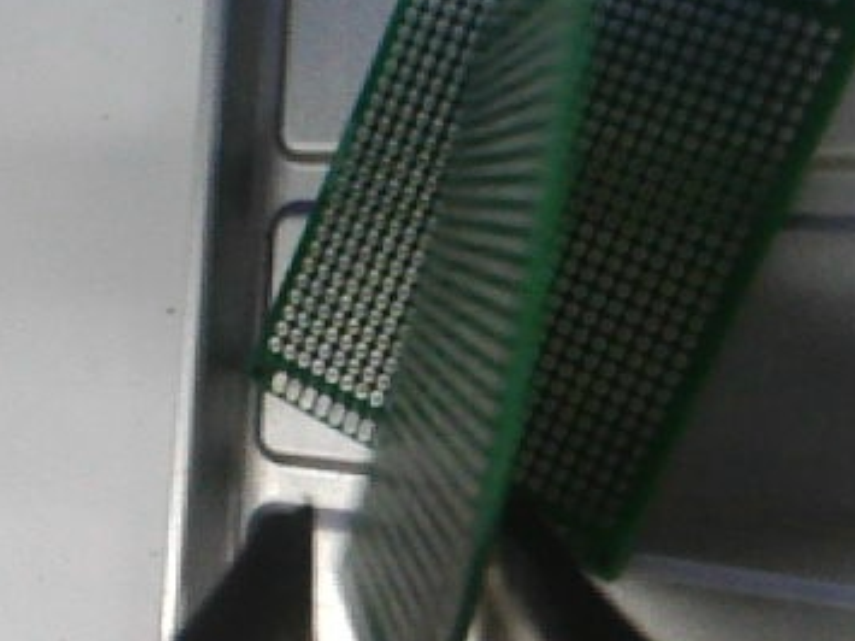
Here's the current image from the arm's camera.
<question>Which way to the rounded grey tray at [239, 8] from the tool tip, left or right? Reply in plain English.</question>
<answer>Horizontally, the rounded grey tray at [239, 8] is offset from the gripper to the left.</answer>
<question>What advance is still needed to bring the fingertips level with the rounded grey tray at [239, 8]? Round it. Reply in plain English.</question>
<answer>In the gripper's forward direction, the gap from the tips to the rounded grey tray at [239, 8] measures 3 inches.</answer>
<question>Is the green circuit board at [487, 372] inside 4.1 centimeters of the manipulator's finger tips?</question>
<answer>Yes.</answer>
